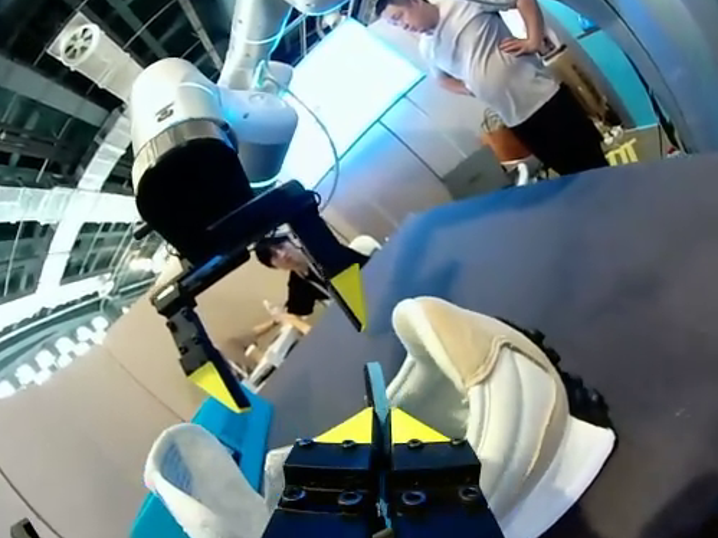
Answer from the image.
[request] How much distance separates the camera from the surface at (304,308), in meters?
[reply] About 1.842 meters.
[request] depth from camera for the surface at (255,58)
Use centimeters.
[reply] Looks like 48.2 centimeters.
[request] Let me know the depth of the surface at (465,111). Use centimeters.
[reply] Its depth is about 168.0 centimeters.
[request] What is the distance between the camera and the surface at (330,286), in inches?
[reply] It's 7.1 inches away.
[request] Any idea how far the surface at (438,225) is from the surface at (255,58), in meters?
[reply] That's roughly 0.534 meters.
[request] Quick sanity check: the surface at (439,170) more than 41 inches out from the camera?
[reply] yes
